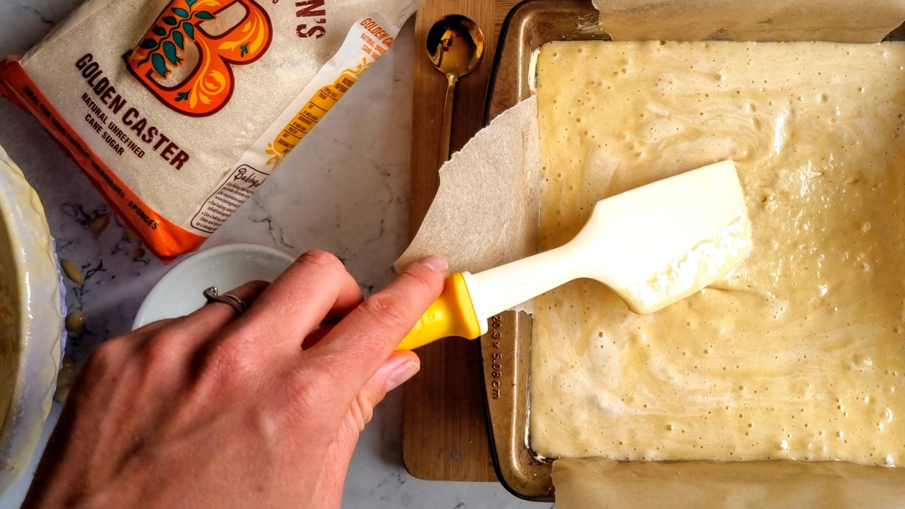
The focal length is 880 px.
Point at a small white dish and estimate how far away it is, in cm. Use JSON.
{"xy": [209, 275], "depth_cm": 40.8}
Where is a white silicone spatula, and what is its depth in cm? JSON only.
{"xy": [613, 254], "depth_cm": 37.9}
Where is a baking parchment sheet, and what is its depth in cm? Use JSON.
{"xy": [771, 11], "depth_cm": 39.6}
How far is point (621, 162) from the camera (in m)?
0.41
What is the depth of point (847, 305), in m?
0.41
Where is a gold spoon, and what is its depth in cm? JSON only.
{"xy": [453, 60], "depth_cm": 42.5}
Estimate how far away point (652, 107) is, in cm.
41.5
